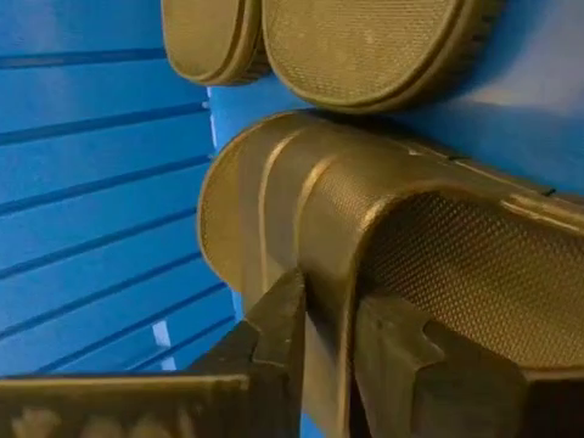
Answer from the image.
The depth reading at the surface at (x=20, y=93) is 168 mm.
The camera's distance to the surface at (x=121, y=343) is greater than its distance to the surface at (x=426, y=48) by 137 mm.
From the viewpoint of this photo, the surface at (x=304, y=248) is 102 mm away.
